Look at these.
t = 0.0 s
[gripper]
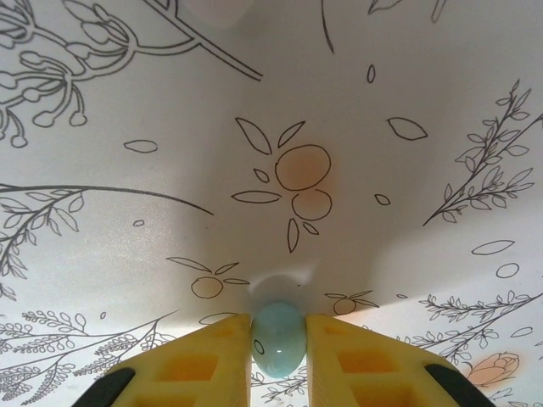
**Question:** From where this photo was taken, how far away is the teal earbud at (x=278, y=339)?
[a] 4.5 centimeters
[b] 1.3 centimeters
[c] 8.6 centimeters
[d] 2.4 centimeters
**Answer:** c

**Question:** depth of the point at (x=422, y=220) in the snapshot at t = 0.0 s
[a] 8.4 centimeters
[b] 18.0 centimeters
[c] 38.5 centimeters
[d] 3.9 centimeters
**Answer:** a

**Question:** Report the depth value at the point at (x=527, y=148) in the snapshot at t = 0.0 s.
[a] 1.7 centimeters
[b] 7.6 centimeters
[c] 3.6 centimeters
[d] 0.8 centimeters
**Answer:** b

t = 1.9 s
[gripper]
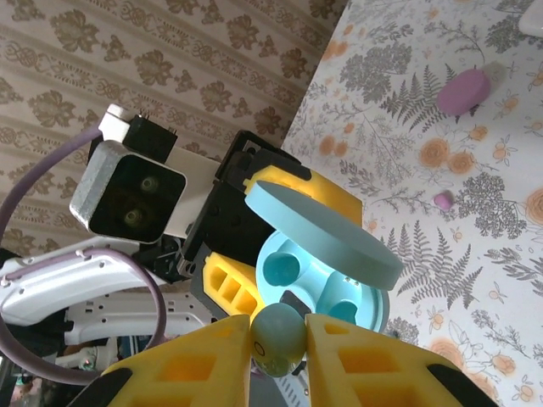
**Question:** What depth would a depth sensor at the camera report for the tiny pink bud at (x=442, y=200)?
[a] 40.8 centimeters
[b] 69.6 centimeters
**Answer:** a

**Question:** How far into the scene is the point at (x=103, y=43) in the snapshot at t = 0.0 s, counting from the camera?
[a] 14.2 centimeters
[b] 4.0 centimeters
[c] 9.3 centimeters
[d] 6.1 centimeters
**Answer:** d

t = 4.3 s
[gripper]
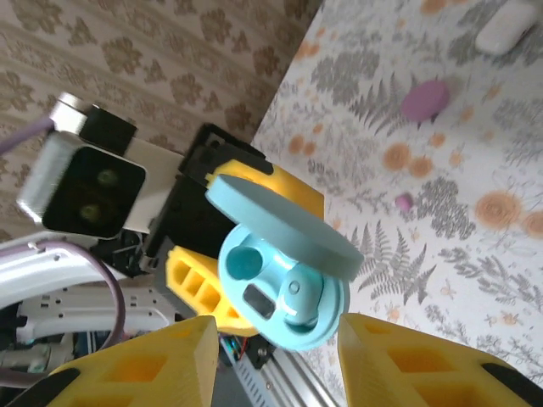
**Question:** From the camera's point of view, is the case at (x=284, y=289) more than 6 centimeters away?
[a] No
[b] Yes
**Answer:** b

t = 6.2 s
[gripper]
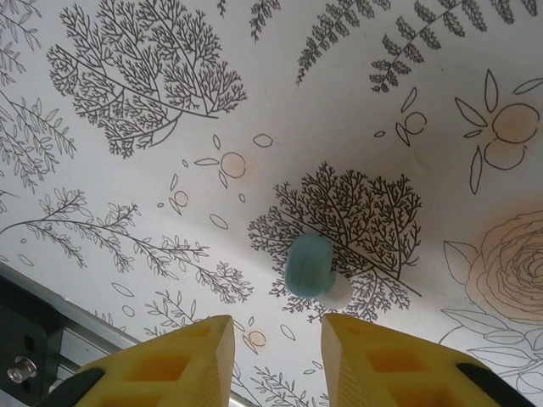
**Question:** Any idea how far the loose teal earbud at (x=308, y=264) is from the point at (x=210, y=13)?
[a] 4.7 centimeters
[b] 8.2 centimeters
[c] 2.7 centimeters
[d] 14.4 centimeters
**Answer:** b

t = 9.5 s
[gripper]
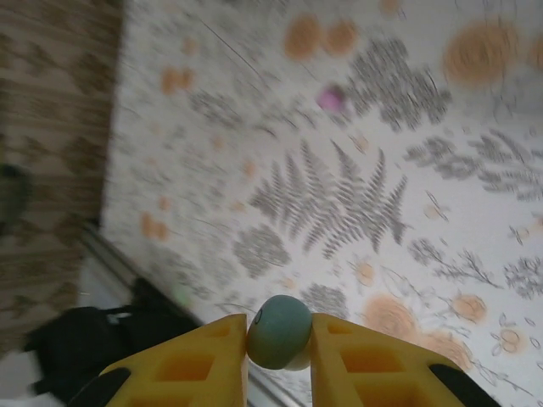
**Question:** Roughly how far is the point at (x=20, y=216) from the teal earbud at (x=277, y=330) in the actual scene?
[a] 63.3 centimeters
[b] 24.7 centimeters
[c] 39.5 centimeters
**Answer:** a

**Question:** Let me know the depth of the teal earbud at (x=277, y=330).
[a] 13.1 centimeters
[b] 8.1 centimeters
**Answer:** b

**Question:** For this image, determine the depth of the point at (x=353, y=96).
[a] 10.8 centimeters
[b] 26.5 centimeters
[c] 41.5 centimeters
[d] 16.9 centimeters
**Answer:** b

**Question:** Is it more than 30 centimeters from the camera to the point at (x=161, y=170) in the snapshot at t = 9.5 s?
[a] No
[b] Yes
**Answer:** b

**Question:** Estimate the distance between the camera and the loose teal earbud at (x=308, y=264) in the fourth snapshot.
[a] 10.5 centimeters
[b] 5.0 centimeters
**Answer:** a

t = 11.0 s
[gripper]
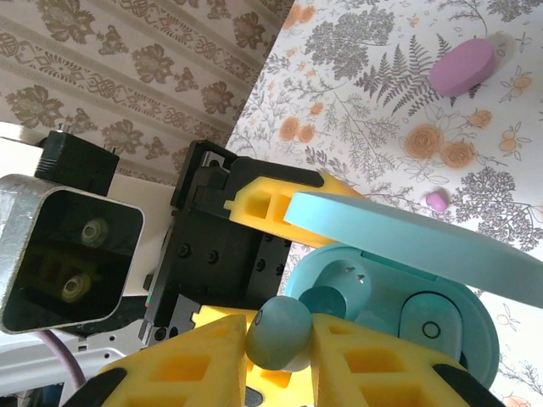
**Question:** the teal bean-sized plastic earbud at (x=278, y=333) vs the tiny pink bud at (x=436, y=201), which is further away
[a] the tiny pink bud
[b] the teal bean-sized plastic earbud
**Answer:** a

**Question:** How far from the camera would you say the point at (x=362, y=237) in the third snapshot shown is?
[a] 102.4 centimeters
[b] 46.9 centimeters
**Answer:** b

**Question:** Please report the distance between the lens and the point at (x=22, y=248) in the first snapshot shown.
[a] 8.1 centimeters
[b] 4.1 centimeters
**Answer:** a

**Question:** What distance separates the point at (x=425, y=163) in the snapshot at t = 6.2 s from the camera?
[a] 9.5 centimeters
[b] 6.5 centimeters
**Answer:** a

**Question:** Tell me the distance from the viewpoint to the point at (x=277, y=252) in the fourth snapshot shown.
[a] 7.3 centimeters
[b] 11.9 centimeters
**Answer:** b

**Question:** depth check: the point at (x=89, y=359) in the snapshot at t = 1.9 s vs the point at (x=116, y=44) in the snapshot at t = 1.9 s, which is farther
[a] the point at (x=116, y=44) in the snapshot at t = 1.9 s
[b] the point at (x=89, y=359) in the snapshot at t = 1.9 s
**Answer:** b

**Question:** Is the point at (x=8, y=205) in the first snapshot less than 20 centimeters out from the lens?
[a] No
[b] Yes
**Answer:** b

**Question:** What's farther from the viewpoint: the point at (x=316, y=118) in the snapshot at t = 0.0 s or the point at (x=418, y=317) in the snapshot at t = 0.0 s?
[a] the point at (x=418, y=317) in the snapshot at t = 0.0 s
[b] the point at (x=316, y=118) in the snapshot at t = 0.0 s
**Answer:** a

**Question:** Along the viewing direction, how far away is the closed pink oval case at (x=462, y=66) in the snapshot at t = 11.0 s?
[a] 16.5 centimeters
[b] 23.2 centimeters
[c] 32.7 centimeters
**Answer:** c

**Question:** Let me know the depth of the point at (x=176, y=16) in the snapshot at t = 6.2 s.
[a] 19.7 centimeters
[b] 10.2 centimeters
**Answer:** b

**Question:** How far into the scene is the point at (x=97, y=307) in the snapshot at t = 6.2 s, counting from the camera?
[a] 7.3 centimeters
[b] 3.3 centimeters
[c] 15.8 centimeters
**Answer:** c

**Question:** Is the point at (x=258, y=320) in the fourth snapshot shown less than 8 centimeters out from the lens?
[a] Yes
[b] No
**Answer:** b

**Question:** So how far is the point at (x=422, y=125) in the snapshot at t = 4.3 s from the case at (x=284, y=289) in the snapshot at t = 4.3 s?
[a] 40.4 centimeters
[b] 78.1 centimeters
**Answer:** a

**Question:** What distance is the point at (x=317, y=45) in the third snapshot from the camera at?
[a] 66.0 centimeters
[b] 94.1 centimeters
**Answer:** a

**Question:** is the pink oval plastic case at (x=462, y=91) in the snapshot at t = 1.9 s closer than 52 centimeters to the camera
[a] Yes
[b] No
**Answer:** a

